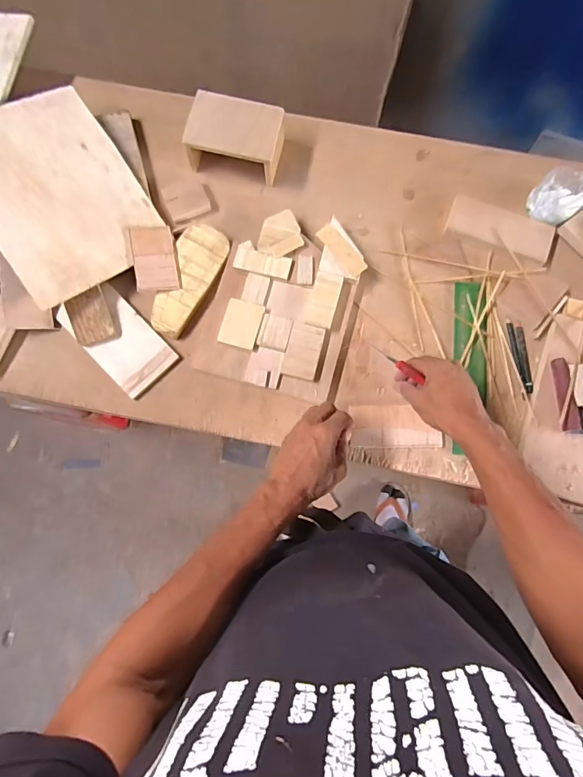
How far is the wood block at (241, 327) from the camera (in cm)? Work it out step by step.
Opposite edges: (248, 302), (234, 347)
True size ≈ 6.6 cm
Size in pixels = sqrt((248 - 234)^2 + (347 - 302)^2) = 47 px
Focal length ≈ 430 px
Distance = focal length * true size / size in pixels = 430 * 6.6 / 47 = 60.4 cm
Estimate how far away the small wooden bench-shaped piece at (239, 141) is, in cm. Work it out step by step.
Opposite edges: (184, 127), (282, 147)
True size ≈ 15.0 cm
Size in pixels = sqrt((282 - 184)^2 + (147 - 127)^2) = 100 px
Distance = focal length * true size / size in pixels = 430 * 15.0 / 100 = 64.5 cm
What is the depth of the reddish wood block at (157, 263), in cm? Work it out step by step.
Opposite edges: (149, 227), (159, 291)
True size ≈ 9.3 cm
Size in pixels = sqrt((159 - 149)^2 + (291 - 227)^2) = 65 px
Distance = focal length * true size / size in pixels = 430 * 9.3 / 65 = 61.5 cm
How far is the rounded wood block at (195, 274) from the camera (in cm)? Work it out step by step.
Opposite edges: (212, 227), (159, 333)
True size ≈ 17.4 cm
Size in pixels = sqrt((212 - 159)^2 + (333 - 227)^2) = 119 px
Distance = focal length * true size / size in pixels = 430 * 17.4 / 119 = 62.9 cm
